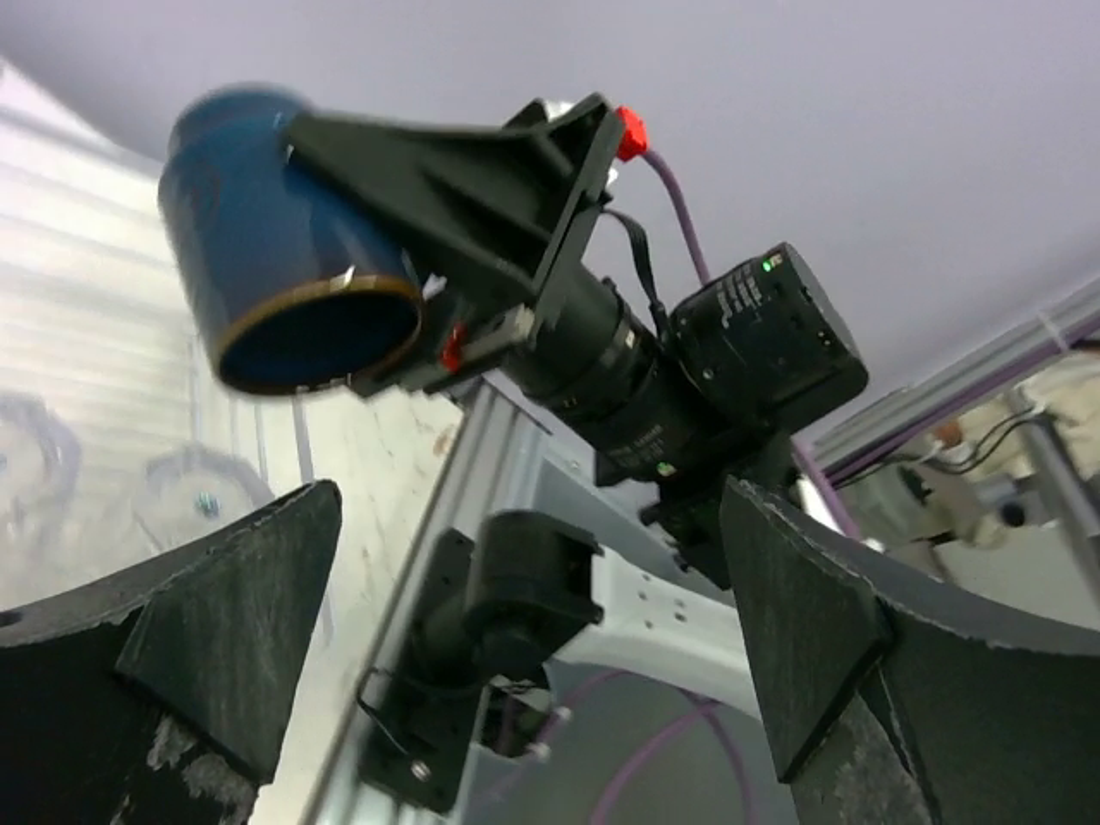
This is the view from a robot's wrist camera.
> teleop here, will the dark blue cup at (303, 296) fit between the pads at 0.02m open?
nope
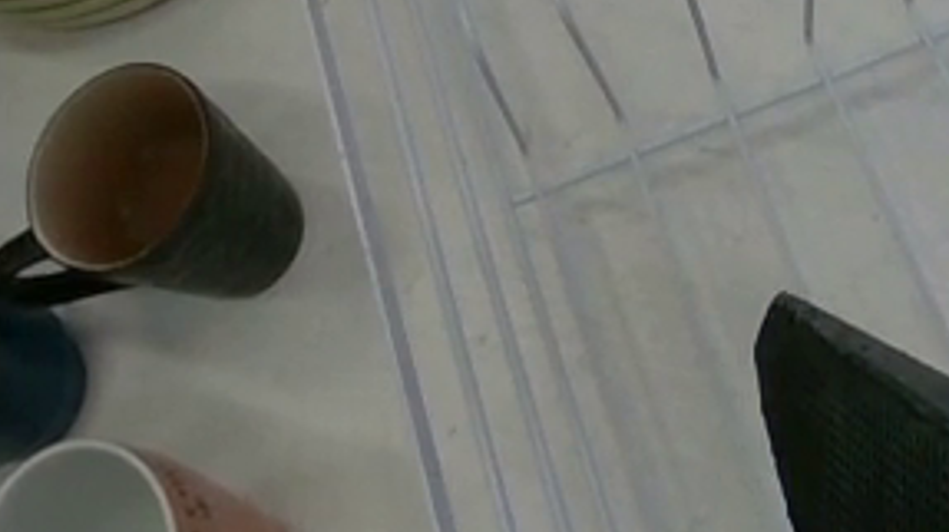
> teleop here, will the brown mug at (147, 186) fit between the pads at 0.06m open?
nope
